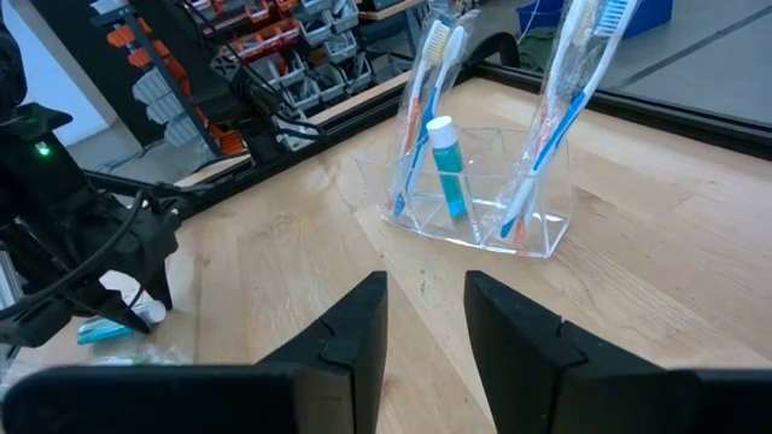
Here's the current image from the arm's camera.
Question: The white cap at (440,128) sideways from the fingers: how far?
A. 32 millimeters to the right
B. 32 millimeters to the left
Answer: A.

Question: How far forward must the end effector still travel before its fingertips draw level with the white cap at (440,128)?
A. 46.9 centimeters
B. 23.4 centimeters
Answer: B.

